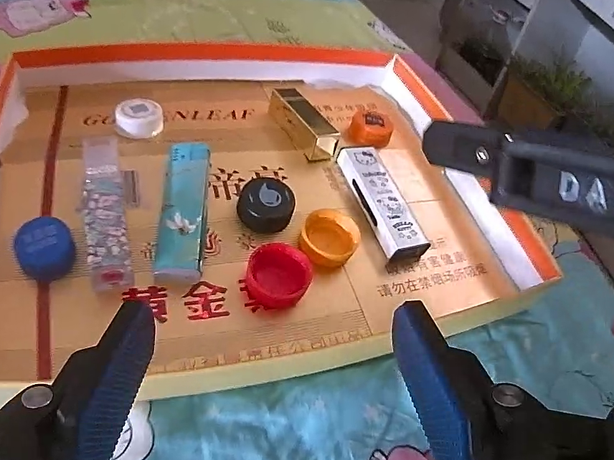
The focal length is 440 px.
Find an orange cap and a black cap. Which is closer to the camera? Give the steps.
Orange cap: pixel (371, 127), depth ≈ 29.3 cm
Black cap: pixel (265, 204), depth ≈ 22.5 cm
Compare the depths: 22.5 < 29.3
Answer: black cap
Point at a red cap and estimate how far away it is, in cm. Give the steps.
Pixel: (280, 276)
Edges: (266, 310), (288, 244)
Apparent size = √((288 - 266)² + (310 - 244)²) = 70 px
Real size ≈ 3.3 cm
Distance = focal length × real size / apparent size = 440 × 3.3 / 70 = 20.7 cm
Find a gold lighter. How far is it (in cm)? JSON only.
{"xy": [303, 124], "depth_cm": 27.0}
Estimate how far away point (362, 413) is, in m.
0.170
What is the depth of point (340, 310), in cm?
20.6
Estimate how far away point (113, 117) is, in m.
0.271
